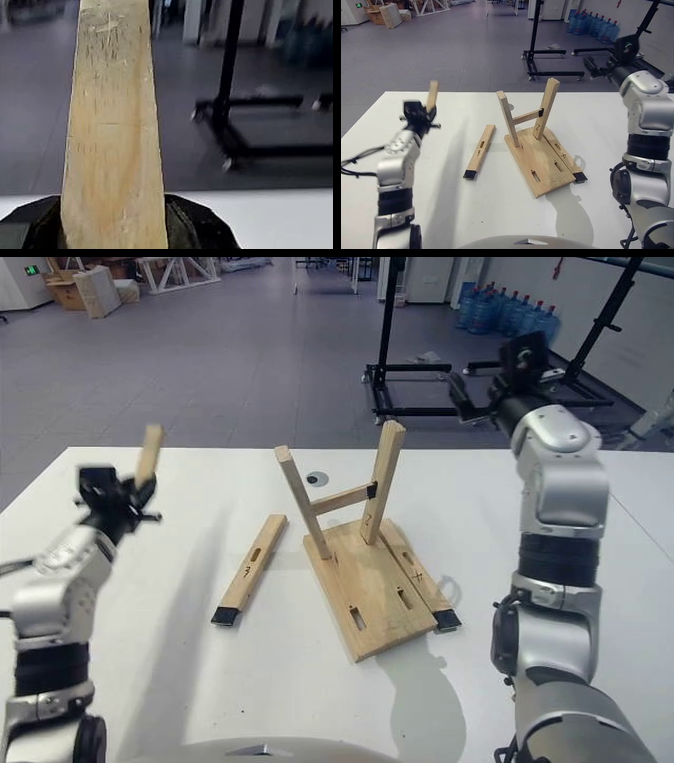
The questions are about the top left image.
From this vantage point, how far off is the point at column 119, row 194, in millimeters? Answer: Approximately 87 mm.
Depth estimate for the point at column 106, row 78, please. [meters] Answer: Approximately 0.114 m.
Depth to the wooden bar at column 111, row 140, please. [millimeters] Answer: Estimated at 99 mm.
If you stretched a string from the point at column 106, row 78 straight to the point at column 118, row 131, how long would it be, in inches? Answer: ~0.9 in
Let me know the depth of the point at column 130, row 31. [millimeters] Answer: About 127 mm.
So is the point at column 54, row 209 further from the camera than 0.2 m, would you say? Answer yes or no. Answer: No.
